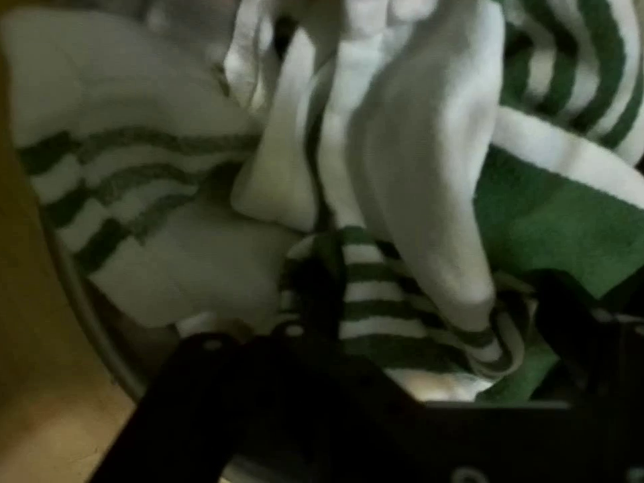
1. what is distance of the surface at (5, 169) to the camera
23.8 centimetres
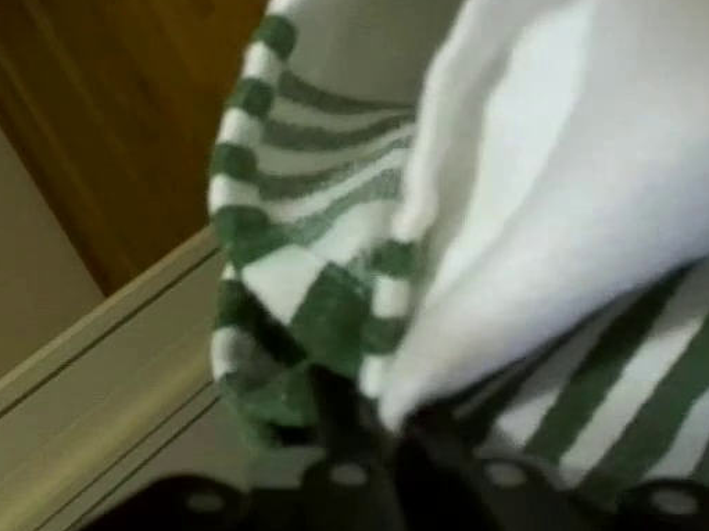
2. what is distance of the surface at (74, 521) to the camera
162.2 centimetres
